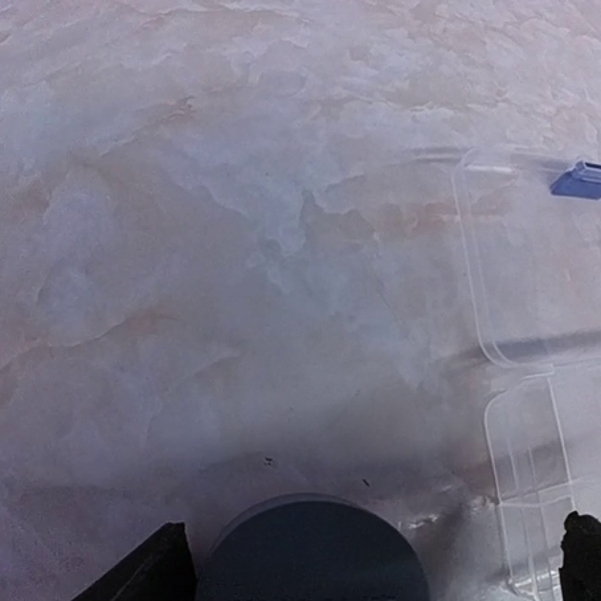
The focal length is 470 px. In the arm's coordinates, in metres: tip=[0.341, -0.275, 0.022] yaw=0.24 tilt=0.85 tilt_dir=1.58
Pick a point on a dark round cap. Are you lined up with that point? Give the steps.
Dark round cap: pixel (319, 565)
Going straight down, the gripper lands at: (377, 549)
Gap right in the image ≈ -0.013 m
Gap up in the image ≈ -0.003 m
Image right, in the arm's axes = (cos(yaw), sin(yaw)) = (cos(0.24), sin(0.24)) = (0.971, 0.238)
Image up, in the arm's axes = (-sin(yaw), cos(yaw)) = (-0.238, 0.971)
Move = gap right * image right + gap up * image up = -0.013 * (0.971, 0.238) + (-0.003) * (-0.238, 0.971) = (-0.012, -0.006) m
Target = tip + move = (0.341, -0.275) + (-0.012, -0.006) = (0.329, -0.281) m
Distance to move = sqrt((-0.012)^2 + (-0.006)^2) = 0.013 m
Lined up (within 0.02 m)? 0.013 < 0.02, so yes
